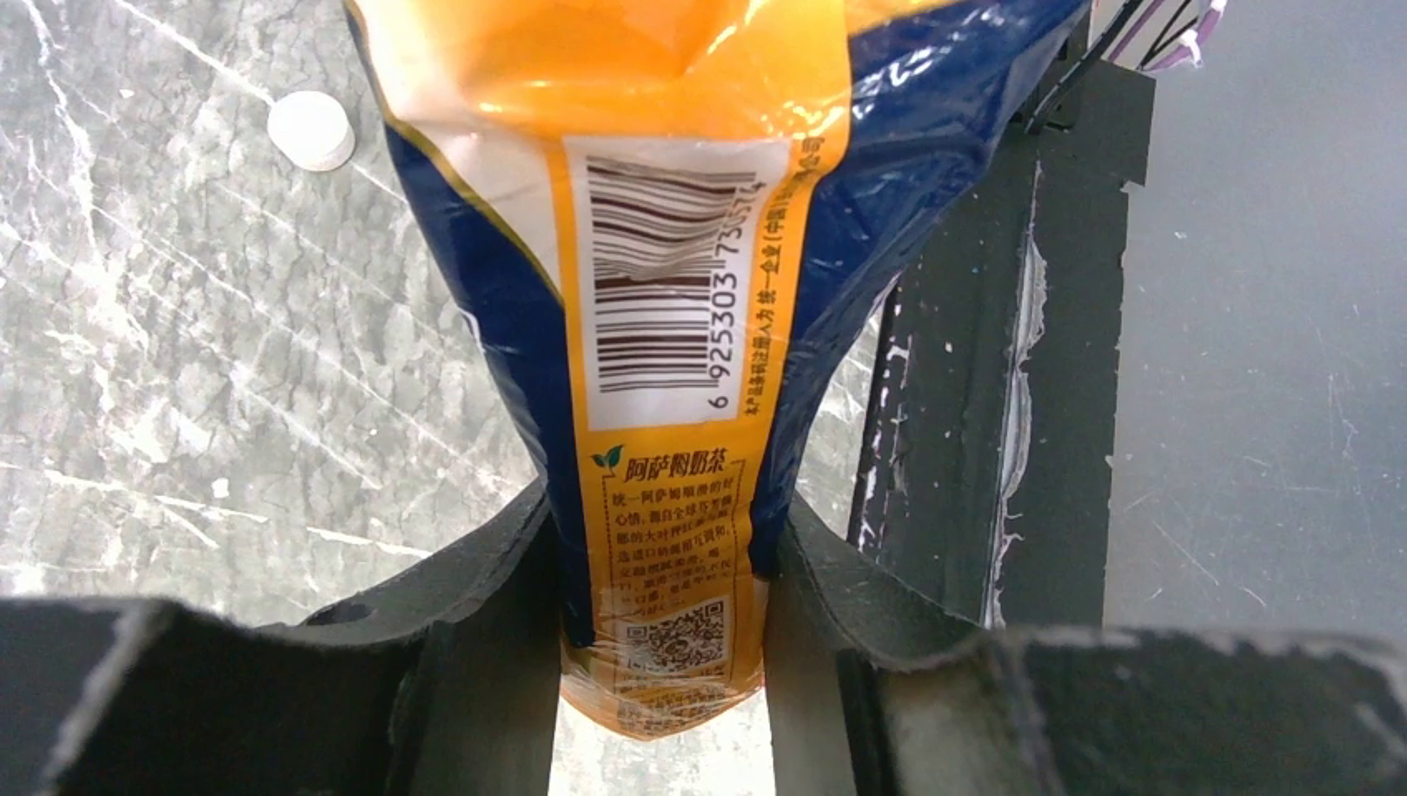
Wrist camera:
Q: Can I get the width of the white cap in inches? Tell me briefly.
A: It measures about 1.2 inches.
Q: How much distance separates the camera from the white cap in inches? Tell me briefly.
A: The white cap sits about 11.9 inches away.
